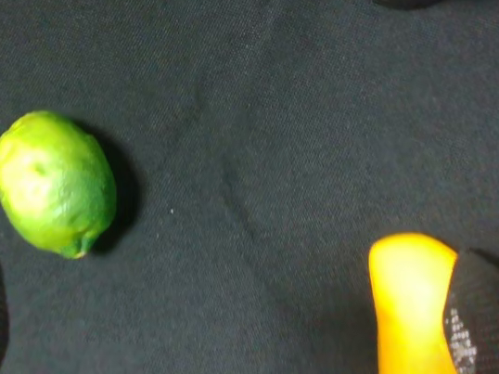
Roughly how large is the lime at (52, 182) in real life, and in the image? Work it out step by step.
Real size ≈ 7.7 cm
Opposite edges: (0, 138), (106, 227)
Size in pixels = √((106 - 0)² + (227 - 138)²) = 138 px
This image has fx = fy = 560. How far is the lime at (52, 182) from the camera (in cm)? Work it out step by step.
Depth = focal length × real size / size in pixels = 560 × 7.7 / 138 = 31.2 cm
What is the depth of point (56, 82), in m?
0.367
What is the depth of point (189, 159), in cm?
35.4
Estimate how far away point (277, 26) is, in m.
0.365
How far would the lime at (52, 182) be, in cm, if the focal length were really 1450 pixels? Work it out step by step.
Depth = focal length × real size / size in pixels = 1450 × 7.7 / 138 = 80.9 cm
